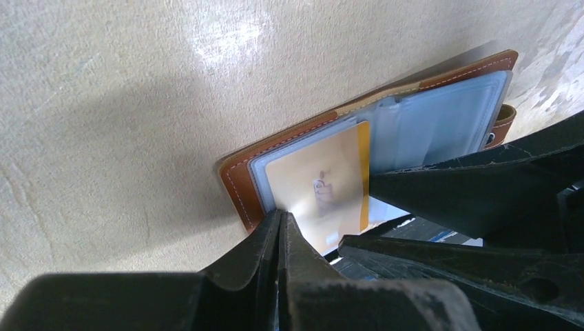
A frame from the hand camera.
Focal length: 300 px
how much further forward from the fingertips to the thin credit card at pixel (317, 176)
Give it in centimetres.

1.2 centimetres

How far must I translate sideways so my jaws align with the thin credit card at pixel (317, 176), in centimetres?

right: 1.8 centimetres

